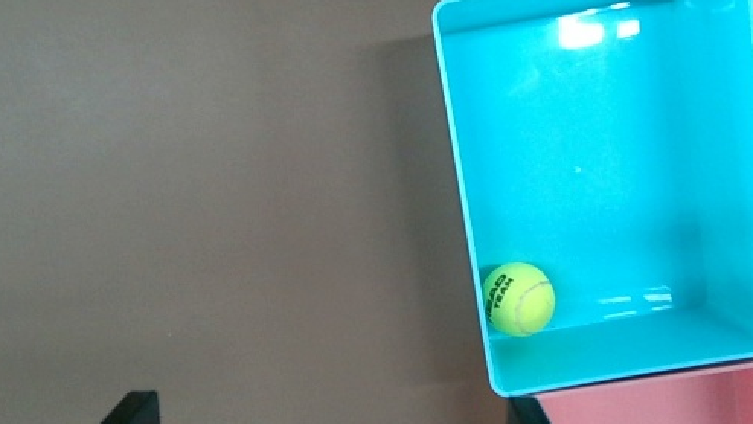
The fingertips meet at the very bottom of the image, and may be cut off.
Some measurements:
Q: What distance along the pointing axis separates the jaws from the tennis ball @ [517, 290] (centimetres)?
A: 34.3 cm
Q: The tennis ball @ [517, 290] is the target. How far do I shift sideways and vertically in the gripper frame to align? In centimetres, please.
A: 13.6 cm right and 6.4 cm down
